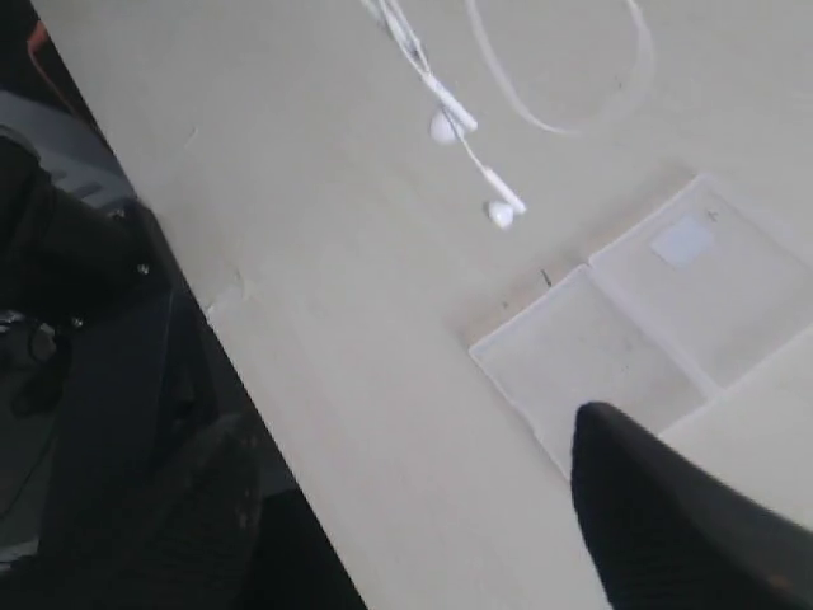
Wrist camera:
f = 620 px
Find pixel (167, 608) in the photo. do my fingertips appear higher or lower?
higher
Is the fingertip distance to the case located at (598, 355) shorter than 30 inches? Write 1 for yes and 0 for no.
1
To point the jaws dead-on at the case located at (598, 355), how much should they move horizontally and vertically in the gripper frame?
right by 4.7 inches; down by 4.1 inches
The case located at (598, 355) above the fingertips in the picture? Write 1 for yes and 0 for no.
1
